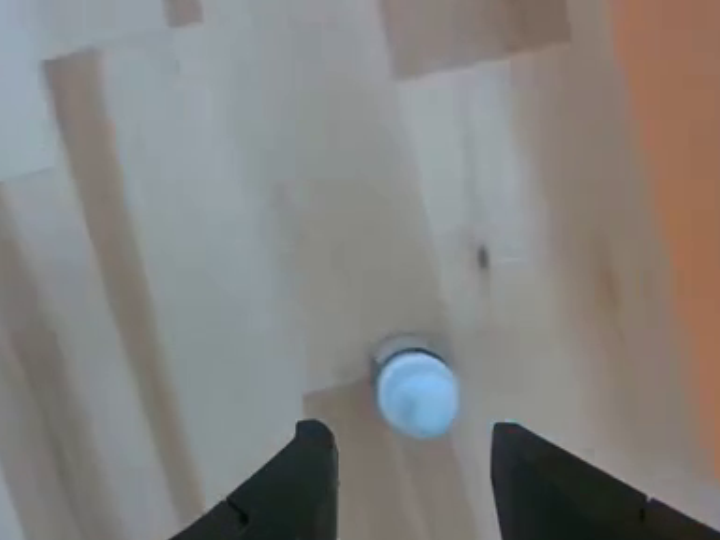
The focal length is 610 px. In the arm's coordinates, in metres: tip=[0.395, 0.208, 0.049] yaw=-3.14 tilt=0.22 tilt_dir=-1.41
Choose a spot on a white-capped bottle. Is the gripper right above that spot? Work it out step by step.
White-capped bottle: at (416, 395)
Where the gripper would land: (410, 411)
Offset right in the picture ≈ 0.001 m
Offset up in the picture ≈ 0.003 m
Picture right, in the arm's axes = (cos(yaw), sin(yaw)) = (cos(-3.14), sin(-3.14)) = (-1.000, -0.002)
Picture up, in the arm's axes = (-sin(yaw), cos(yaw)) = (0.002, -1.000)
Move = offset right × picture right + offset up × picture up = 0.001 × (-1.000, -0.002) + 0.003 × (0.002, -1.000) = (-0.001, -0.003) m
Goal = tip + move = (0.395, 0.208) + (-0.001, -0.003) = (0.394, 0.205) m
Distance to move = √((-0.001)² + (-0.003)²) = 0.003 m
Lined up (within 0.02 m)? 0.003 < 0.02, so yes
